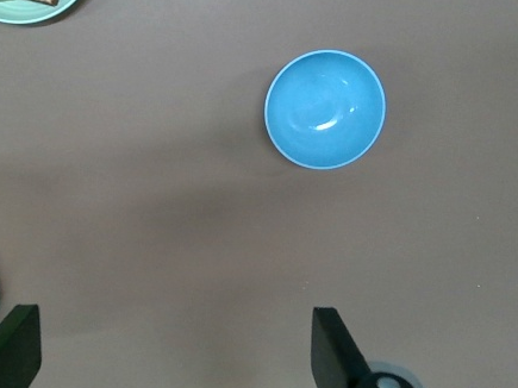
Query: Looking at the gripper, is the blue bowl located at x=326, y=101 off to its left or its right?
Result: Right.
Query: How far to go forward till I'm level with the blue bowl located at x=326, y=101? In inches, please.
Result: 15.5 inches.
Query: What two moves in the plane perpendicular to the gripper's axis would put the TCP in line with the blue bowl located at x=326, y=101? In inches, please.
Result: Right: 6.0 inches, then up: 3.0 inches.
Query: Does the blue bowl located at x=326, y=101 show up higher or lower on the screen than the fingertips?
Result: Higher.
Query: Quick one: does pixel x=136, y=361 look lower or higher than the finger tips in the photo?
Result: Lower.
